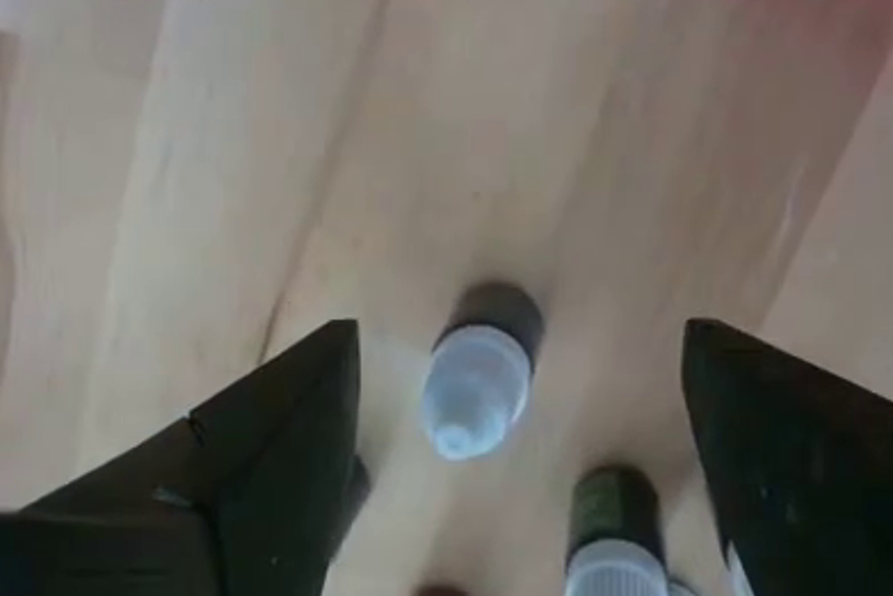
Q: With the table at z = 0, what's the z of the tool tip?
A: 4.1 centimeters
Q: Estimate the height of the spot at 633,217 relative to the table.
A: 0.0 centimeters
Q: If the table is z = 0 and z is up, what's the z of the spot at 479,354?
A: 3.2 centimeters
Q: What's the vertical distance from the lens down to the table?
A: 14.4 centimeters
